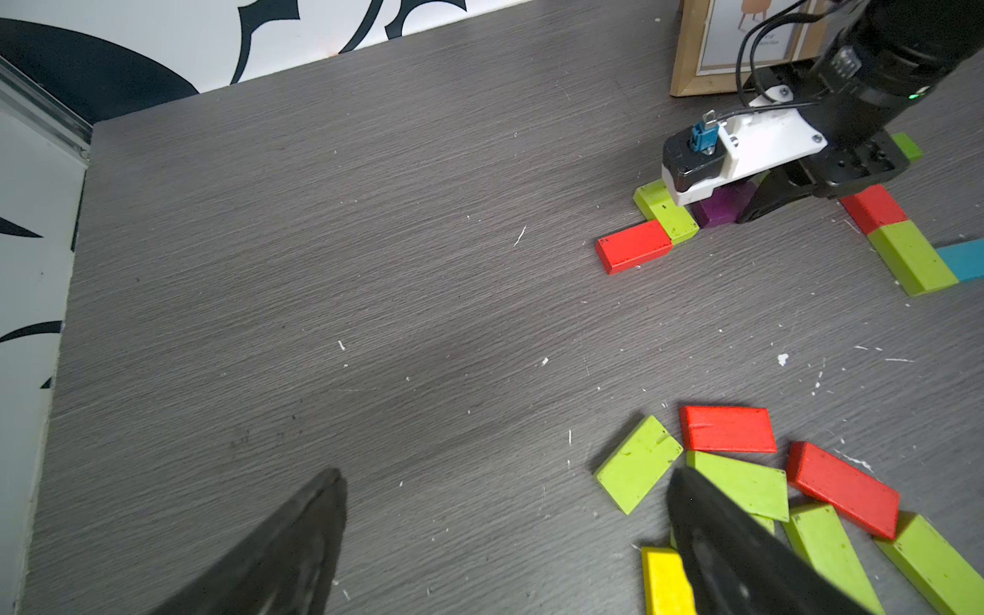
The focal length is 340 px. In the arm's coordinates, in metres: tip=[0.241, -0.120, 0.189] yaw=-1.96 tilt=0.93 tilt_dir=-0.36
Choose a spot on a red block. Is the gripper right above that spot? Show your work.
Red block: pixel (832, 481)
Going straight down, the gripper lands at: (512, 481)
Gap right in the image ≈ 0.214 m
Gap up in the image ≈ -0.002 m
Image right, in the arm's axes = (cos(yaw), sin(yaw)) = (cos(-1.96), sin(-1.96)) = (-0.379, -0.925)
Image up, in the arm's axes = (-sin(yaw), cos(yaw)) = (0.925, -0.379)
Move = gap right × image right + gap up × image up = 0.214 × (-0.379, -0.925) + (-0.002) × (0.925, -0.379) = (-0.083, -0.197) m
New position = tip + move = (0.241, -0.120) + (-0.083, -0.197) = (0.158, -0.317) m
Length of the move = √((-0.083)² + (-0.197)²) = 0.214 m
Lined up (within 0.02 m)? 0.214 ≥ 0.02, so no
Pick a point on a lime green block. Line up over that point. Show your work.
Lime green block: pixel (647, 453)
Going straight down, the gripper lands at: (512, 481)
Gap right in the image ≈ 0.095 m
Gap up in the image ≈ 0.015 m
Image right, in the arm's axes = (cos(yaw), sin(yaw)) = (cos(-1.96), sin(-1.96)) = (-0.379, -0.925)
Image up, in the arm's axes = (-sin(yaw), cos(yaw)) = (0.925, -0.379)
Move = gap right × image right + gap up × image up = 0.095 × (-0.379, -0.925) + 0.015 × (0.925, -0.379) = (-0.022, -0.094) m
New position = tip + move = (0.241, -0.120) + (-0.022, -0.094) = (0.219, -0.214) m
Length of the move = √((-0.022)² + (-0.094)²) = 0.097 m
Lined up already (within 0.02 m)? 0.097 ≥ 0.02, so no
